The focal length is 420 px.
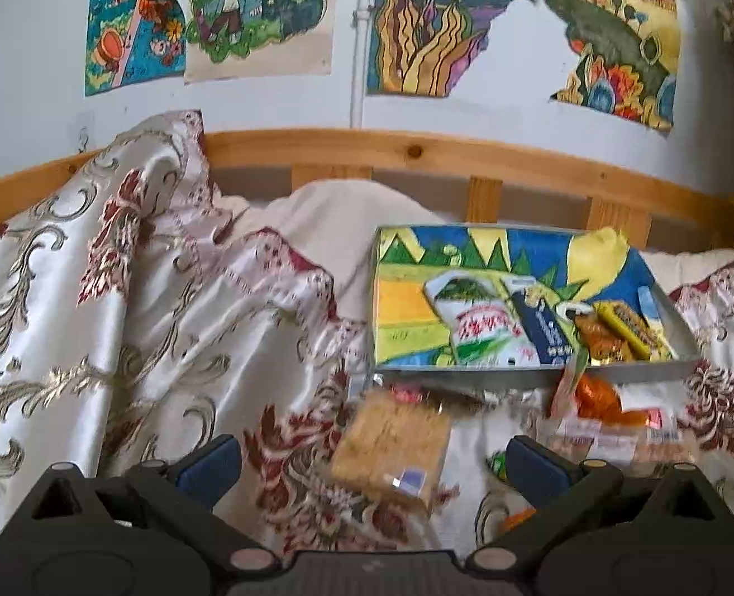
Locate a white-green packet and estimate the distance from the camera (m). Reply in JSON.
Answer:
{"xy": [473, 325], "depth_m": 0.400}

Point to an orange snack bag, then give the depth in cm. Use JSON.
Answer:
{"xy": [596, 397], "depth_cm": 30.3}

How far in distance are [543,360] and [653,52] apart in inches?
23.21

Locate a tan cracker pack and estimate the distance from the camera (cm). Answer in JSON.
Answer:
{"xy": [393, 446], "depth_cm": 27.6}

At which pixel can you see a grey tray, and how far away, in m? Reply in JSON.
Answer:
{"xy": [482, 373], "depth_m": 0.342}

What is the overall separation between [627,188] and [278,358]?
0.555 metres

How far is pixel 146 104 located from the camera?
0.618 metres

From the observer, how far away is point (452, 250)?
53.1 cm

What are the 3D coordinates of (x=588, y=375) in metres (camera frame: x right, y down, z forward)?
(0.202, 0.067, 0.334)

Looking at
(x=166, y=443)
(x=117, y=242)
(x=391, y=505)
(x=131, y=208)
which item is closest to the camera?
(x=166, y=443)

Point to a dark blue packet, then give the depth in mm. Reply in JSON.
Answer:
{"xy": [541, 322], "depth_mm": 411}

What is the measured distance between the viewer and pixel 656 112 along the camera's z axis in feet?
1.737

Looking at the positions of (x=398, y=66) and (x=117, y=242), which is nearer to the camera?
(x=117, y=242)

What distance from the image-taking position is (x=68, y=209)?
332 millimetres

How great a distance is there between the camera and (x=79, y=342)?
24.5cm

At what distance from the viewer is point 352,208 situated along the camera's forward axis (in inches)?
21.08

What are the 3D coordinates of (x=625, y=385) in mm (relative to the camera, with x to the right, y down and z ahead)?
(255, 80, 343)

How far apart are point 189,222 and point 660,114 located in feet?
2.452

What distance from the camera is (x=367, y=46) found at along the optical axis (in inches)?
21.98

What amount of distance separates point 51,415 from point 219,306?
192mm

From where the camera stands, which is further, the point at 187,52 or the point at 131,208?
the point at 187,52

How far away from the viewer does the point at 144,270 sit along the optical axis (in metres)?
0.383
